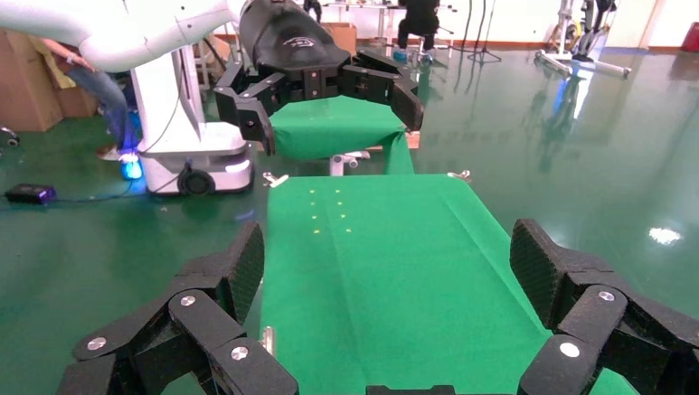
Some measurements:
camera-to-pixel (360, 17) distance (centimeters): 420
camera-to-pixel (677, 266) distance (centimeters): 161
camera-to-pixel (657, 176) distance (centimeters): 224
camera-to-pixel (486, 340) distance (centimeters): 64
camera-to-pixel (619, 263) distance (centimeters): 163
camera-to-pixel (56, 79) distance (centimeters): 266
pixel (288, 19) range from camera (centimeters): 34
